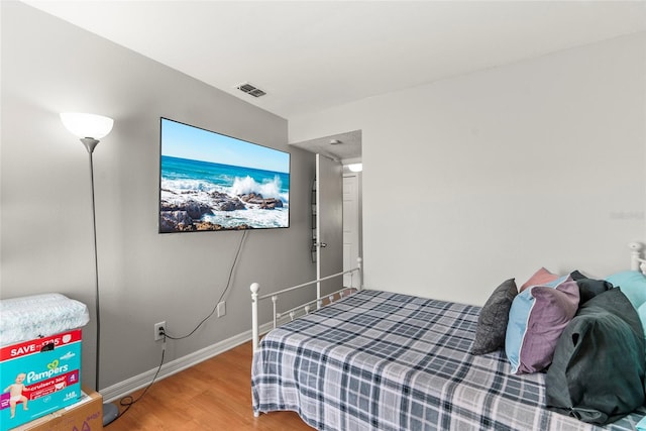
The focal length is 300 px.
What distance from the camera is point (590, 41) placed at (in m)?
1.99

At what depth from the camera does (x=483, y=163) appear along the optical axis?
2.37 m

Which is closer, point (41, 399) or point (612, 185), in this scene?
point (41, 399)

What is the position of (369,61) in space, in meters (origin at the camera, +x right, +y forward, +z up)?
(0.35, 2.24, 1.16)

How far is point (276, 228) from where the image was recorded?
3172 millimetres

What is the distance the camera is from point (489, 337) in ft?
5.05

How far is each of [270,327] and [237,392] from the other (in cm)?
101

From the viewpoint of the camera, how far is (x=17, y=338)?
1.34 metres

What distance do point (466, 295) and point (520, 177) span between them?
3.31 ft

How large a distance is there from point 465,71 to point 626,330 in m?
2.03

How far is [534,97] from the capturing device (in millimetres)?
2176

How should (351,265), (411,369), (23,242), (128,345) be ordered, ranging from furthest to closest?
1. (351,265)
2. (128,345)
3. (23,242)
4. (411,369)

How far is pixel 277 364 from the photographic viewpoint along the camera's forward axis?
1743mm

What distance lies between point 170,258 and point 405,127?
2.31 metres

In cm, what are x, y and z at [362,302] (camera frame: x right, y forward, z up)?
(33, 247, -72)

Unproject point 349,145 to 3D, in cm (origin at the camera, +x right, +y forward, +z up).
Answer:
(32, 362, 84)

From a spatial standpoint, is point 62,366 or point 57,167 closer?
point 62,366

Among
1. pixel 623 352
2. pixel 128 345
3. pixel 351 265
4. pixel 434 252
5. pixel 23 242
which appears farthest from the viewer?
pixel 351 265

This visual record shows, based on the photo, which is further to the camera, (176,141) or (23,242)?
(176,141)

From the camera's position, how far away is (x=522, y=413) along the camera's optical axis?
1122mm

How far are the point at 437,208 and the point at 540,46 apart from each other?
131 cm

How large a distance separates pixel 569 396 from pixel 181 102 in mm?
2916

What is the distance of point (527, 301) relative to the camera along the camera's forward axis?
4.73 feet
